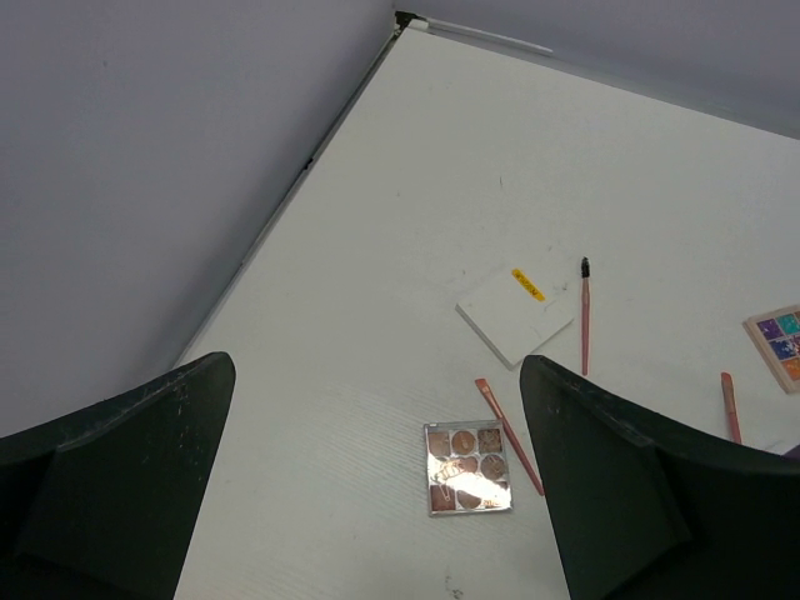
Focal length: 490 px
If a hook dragged the colourful palette seen at x=773, y=331 horizontally until it reached the nearer side edge of the picture, would it move right or left?
Answer: Right
Reading this photo right to left, which comes first, the colourful palette seen at x=773, y=331 or the brown eyeshadow palette seen at x=468, y=465?
Answer: The colourful palette
